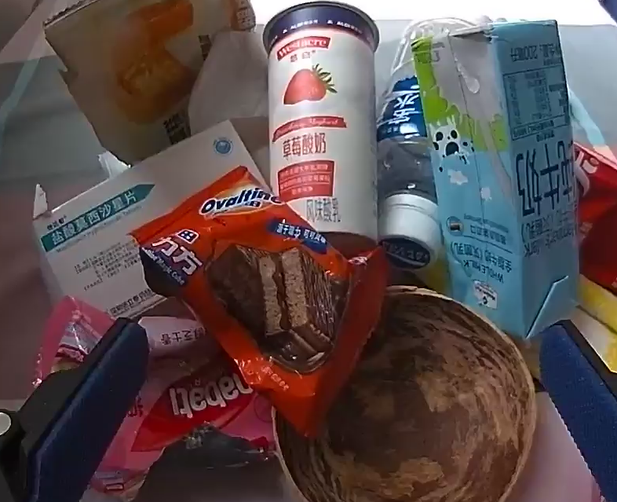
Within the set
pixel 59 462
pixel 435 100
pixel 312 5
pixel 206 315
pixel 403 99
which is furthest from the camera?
pixel 403 99

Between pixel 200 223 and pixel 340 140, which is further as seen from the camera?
pixel 340 140

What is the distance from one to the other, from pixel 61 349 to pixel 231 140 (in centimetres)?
12.0

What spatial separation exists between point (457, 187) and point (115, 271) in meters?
0.149

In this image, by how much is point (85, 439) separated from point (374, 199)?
142mm

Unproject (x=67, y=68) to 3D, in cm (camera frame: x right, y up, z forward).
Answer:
(-10.3, 7.3, 17.3)

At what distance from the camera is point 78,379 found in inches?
3.37

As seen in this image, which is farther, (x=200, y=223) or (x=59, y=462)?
(x=200, y=223)

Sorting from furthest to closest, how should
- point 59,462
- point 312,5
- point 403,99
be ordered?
point 403,99 > point 312,5 > point 59,462

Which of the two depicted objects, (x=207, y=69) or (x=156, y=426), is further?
(x=207, y=69)

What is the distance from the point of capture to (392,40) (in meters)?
0.337

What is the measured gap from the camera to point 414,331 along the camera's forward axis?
0.665 ft

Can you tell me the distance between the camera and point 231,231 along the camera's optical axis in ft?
0.524

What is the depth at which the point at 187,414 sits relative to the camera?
178 mm

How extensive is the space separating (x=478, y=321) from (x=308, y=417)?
84mm

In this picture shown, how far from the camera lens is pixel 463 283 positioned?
0.205m

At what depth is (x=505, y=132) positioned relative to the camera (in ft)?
0.488

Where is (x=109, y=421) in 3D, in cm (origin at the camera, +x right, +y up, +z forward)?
(-4.1, -3.6, 9.0)

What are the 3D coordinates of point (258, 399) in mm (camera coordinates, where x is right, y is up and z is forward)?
(-20, -60, 187)

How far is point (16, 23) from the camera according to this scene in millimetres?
488

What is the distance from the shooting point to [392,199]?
0.667ft

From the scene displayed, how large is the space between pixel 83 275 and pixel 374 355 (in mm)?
132

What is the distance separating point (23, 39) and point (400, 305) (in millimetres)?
403
